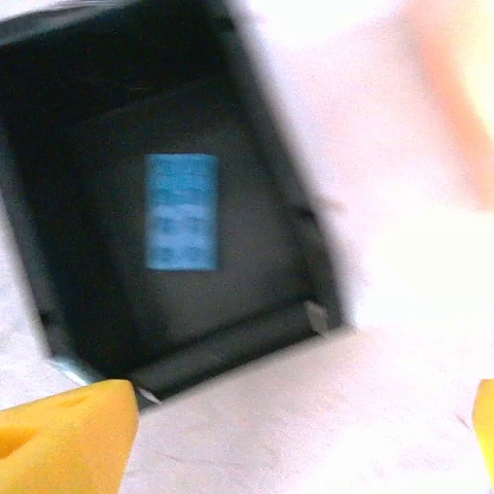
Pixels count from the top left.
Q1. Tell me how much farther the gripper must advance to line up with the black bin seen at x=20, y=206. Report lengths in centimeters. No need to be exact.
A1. approximately 9 centimetres

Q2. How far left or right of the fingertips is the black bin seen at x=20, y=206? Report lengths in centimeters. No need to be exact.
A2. left 12 centimetres

